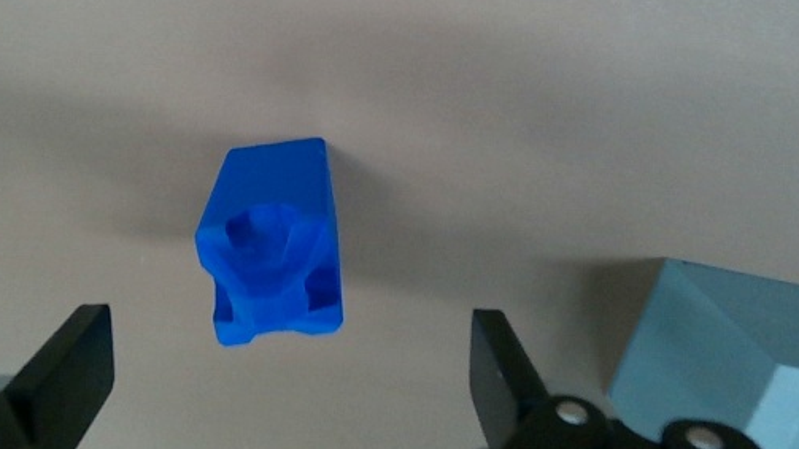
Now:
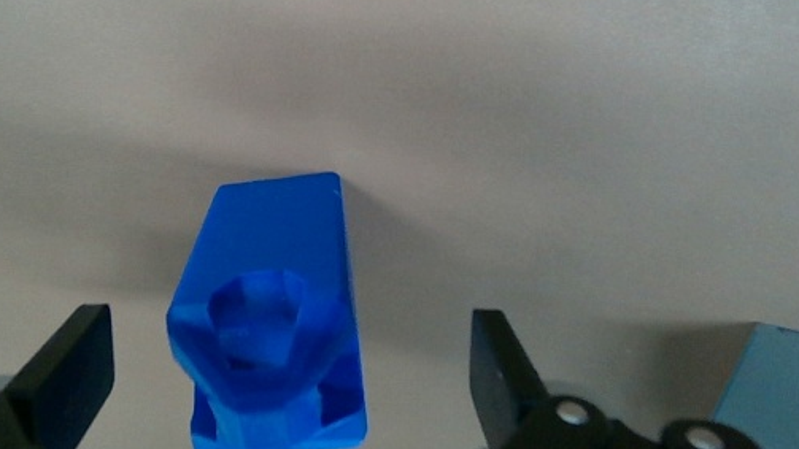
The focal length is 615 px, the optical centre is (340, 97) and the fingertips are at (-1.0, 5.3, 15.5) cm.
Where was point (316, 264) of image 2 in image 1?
[306, 201]
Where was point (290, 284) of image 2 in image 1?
[285, 214]
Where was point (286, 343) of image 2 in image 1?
[282, 254]
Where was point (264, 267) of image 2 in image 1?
[267, 202]
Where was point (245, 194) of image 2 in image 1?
[250, 154]
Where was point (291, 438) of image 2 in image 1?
[287, 317]
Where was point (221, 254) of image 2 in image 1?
[233, 195]
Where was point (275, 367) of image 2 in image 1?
[275, 267]
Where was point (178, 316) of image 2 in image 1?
[203, 235]
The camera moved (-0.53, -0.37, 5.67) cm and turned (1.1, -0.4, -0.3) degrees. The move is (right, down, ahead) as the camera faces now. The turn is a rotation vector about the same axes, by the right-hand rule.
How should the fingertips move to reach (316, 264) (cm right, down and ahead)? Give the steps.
Match in image 1: (306, 201)
Lens distortion: small
Corrected for the turn = (306, 201) rotated by (-1.1, 0.4, 0.3) degrees = (310, 213)
Disparity in y = 213 − 264 = -51 px
Pixels from centre = 213 − 97 = 116 px
Depth = (focal length × move down − pixels from centre × move ahead) ÷ disparity = (615 × (-0.37) − 116 × 5.67) ÷ (-51) = (-227.55 − 657.72) ÷ (-51) = -885.27 ÷ (-51) = 17.4 cm
Right of the camera = (x − centre x) × depth ÷ focal length = (316 − 340) × 17.4 ÷ 615 = -0.7 cm
Down from the camera = (y − centre y) × depth ÷ focal length = (264 − 97) × 17.4 ÷ 615 = 4.7 cm
Offset = (right, down, depth) − fingertips = (-0.7, 4.7, 17.4) − (-1.0, 5.3, 15.5) = (0.3, -0.6, 1.9) cm
Is that point where the fingertips would close? no
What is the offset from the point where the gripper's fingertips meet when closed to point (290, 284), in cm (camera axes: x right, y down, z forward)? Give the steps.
Match in image 1: (285, 214)
Lens distortion: small
Corrected for the turn = (285, 214) rotated by (-1.1, 0.4, 0.3) degrees = (288, 226)
Disparity in y = 226 − 284 = -58 px
Pixels from centre = 226 − 97 = 129 px
Depth = (focal length × move down − pixels from centre × move ahead) ÷ disparity = (615 × (-0.37) − 129 × 5.67) ÷ (-58) = (-227.55 − 731.43) ÷ (-58) = -958.98 ÷ (-58) = 16.5 cm
Right of the camera = (x − centre x) × depth ÷ focal length = (290 − 340) × 16.5 ÷ 615 = -1.3 cm
Down from the camera = (y − centre y) × depth ÷ focal length = (284 − 97) × 16.5 ÷ 615 = 5.0 cm
Offset = (right, down, depth) − fingertips = (-1.3, 5.0, 16.5) − (-1.0, 5.3, 15.5) = (-0.3, -0.3, 1.0) cm
Is that point where the fingertips would close? maybe
